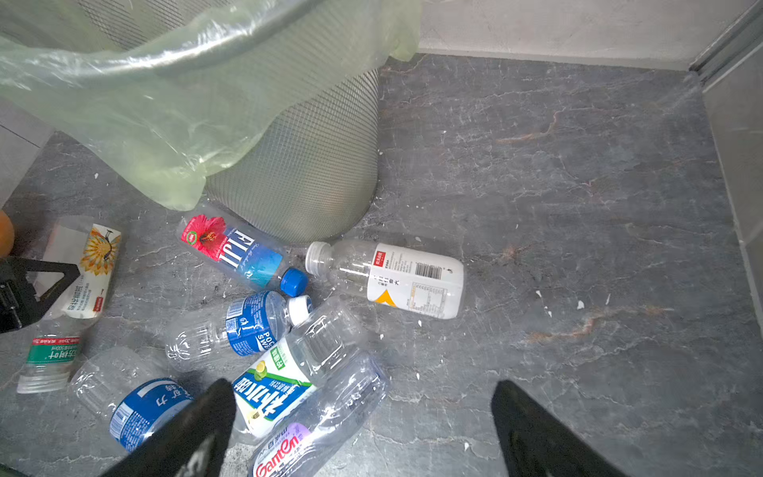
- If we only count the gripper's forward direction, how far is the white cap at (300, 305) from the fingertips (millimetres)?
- 186mm
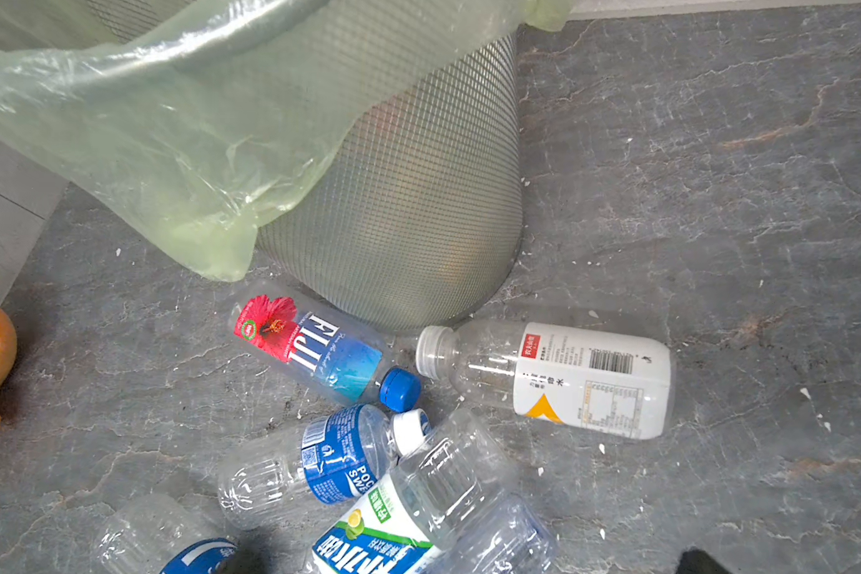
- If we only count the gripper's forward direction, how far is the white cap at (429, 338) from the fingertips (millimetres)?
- 238mm
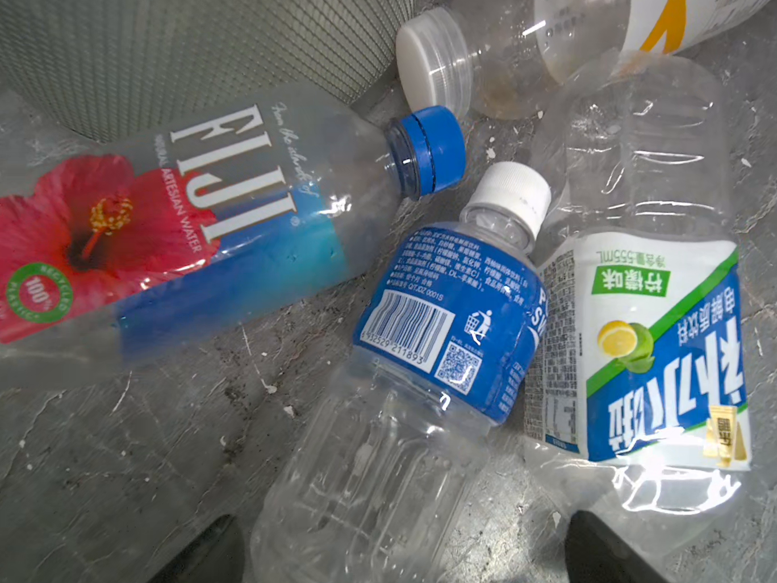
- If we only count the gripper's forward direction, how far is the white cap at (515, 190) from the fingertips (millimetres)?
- 90mm
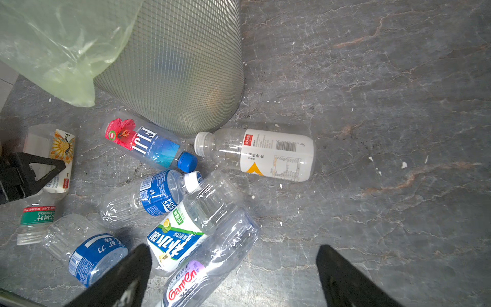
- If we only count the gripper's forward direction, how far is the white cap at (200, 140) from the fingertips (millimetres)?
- 206mm
